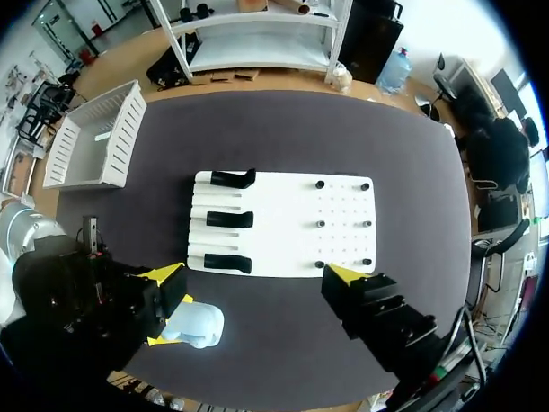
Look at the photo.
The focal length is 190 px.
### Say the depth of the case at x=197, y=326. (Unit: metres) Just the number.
0.089

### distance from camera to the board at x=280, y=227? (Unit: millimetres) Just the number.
278

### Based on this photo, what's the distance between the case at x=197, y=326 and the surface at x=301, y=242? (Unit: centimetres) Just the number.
20.4

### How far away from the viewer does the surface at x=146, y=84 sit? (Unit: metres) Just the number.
1.267

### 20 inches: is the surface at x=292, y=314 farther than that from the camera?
No.

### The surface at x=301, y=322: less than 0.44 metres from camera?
Yes.

